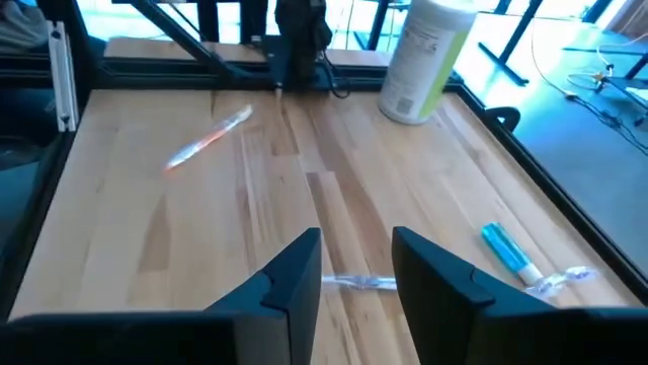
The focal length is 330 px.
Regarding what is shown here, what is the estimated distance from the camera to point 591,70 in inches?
135.06

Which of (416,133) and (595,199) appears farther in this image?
(595,199)

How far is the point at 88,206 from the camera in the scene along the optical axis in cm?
39.0

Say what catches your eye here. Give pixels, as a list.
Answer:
- clear toothbrush [354, 281]

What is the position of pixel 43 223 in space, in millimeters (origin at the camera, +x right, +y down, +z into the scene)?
(-325, 47, 365)

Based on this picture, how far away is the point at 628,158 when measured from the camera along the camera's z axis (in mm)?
2418

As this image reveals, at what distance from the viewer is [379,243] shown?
17.00 inches

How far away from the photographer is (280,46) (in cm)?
69.1

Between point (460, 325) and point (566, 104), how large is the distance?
350.1 cm

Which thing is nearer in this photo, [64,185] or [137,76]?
[64,185]

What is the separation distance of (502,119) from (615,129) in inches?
112.22

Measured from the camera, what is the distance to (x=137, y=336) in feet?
0.113

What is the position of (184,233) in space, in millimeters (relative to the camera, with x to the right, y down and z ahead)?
(-175, 62, 390)

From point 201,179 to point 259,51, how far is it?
1.244 feet

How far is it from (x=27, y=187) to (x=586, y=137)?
3.194 m

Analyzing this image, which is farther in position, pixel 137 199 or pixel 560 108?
pixel 560 108

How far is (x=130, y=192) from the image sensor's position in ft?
1.361

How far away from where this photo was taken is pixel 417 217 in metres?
0.475
